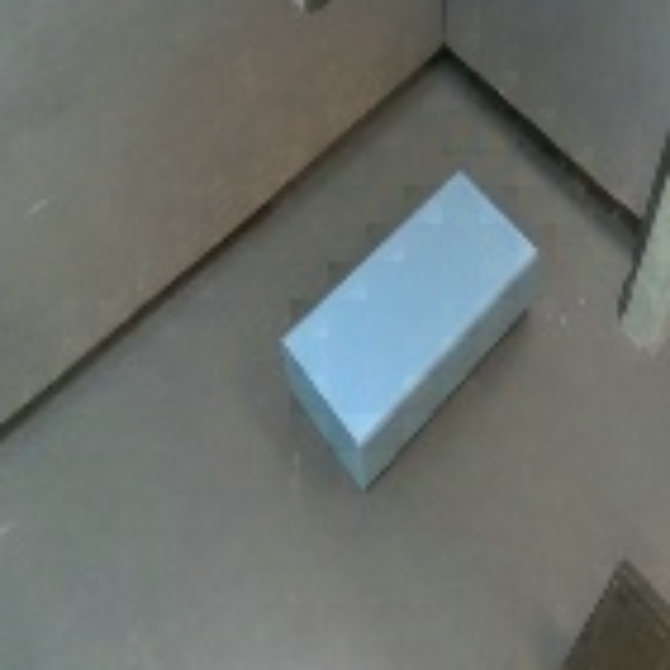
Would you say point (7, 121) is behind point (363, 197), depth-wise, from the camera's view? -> no
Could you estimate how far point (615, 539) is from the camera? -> roughly 11.2 inches
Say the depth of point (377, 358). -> roughly 11.5 inches
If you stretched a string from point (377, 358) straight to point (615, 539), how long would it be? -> roughly 4.2 inches
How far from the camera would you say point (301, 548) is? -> roughly 11.7 inches
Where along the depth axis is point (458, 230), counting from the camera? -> roughly 12.4 inches
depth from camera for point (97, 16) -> roughly 12.7 inches
